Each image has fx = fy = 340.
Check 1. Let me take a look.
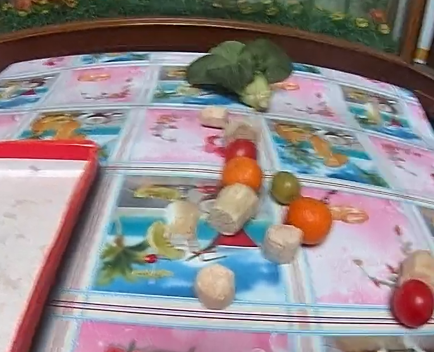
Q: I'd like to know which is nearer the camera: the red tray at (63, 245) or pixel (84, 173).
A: the red tray at (63, 245)
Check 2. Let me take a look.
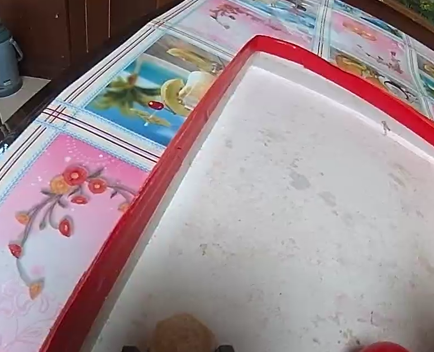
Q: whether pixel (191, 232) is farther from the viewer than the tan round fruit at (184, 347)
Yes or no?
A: yes
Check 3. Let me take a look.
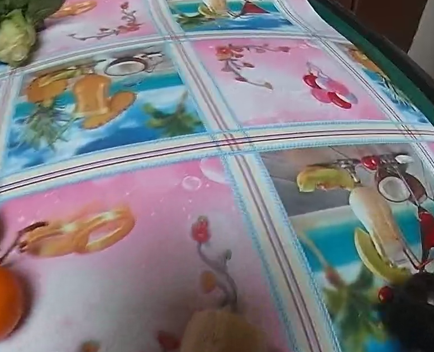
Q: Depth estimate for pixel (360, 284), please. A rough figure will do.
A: 14 cm
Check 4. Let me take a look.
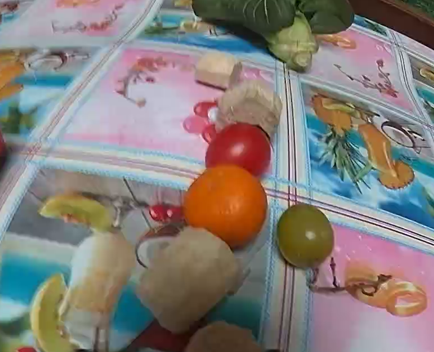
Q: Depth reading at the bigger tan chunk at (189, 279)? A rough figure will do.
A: 11 cm
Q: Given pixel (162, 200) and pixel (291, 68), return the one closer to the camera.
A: pixel (162, 200)
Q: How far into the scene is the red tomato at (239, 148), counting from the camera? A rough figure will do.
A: 16 cm
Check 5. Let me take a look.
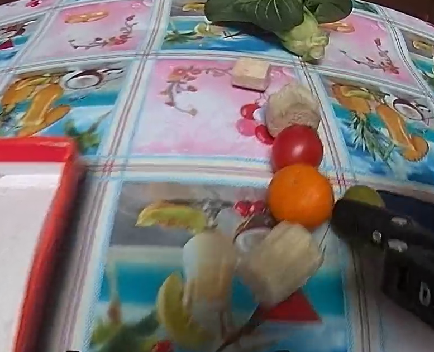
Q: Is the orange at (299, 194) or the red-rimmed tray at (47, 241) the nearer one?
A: the red-rimmed tray
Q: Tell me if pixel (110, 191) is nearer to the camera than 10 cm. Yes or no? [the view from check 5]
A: no
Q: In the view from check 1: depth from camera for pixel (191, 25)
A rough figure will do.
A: 116 cm
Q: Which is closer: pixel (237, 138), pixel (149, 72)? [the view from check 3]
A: pixel (237, 138)
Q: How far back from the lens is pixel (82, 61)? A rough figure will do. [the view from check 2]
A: 22 cm
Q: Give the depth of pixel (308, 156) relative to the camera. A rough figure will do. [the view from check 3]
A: 20 cm
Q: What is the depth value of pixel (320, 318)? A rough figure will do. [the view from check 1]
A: 19 cm
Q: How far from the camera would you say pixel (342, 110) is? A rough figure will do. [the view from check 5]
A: 26 cm
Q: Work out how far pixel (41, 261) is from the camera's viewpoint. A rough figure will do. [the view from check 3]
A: 14 cm
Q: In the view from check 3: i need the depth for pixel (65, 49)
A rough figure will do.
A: 28 cm
